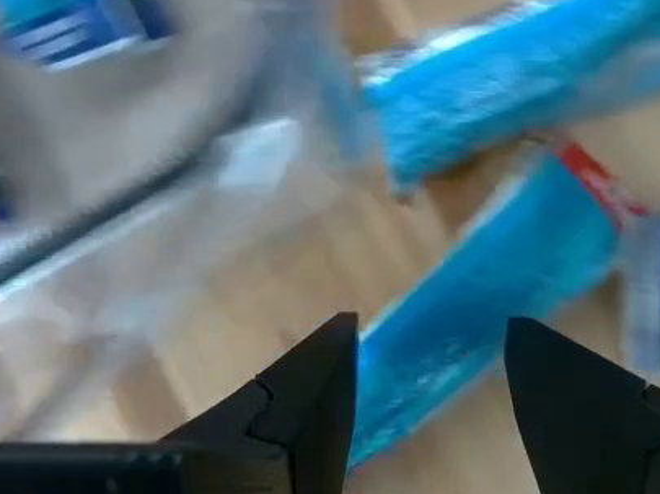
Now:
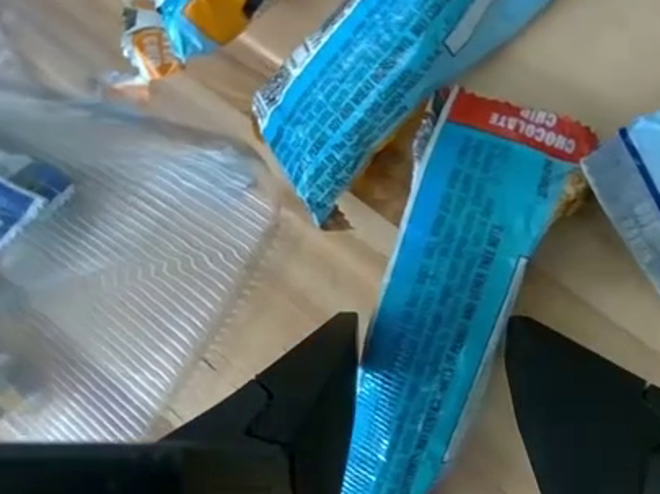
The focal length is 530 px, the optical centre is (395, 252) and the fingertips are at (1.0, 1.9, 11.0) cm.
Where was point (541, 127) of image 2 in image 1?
[619, 197]
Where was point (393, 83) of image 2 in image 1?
[520, 102]
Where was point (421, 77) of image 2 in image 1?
[545, 106]
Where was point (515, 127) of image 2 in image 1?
[600, 187]
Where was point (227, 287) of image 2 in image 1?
[256, 236]
